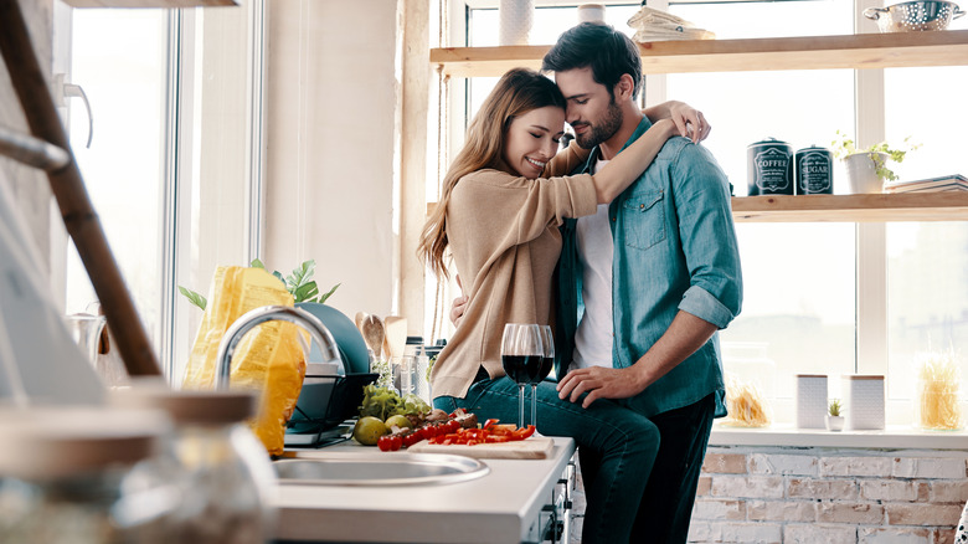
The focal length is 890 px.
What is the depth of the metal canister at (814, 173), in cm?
311.1
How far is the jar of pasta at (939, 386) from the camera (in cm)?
308.6
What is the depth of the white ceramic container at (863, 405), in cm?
311.3
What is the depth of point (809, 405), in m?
3.145
